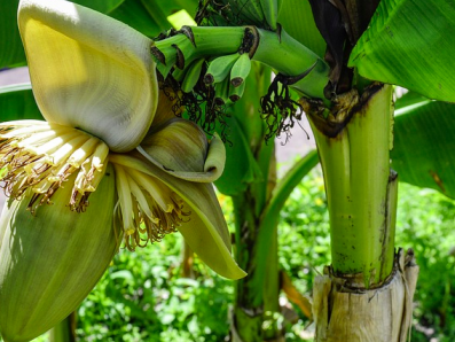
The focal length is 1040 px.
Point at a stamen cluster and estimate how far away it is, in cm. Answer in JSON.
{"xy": [44, 161], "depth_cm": 89.8}
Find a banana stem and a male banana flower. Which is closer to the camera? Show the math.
Banana stem: pixel (360, 181), depth ≈ 113.1 cm
Male banana flower: pixel (93, 169), depth ≈ 88.9 cm
Compare the depths: 88.9 < 113.1
Answer: male banana flower
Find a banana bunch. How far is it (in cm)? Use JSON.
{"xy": [242, 0], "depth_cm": 98.5}
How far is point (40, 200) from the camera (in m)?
0.923
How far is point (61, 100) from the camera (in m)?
0.916
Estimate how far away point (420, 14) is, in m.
0.999
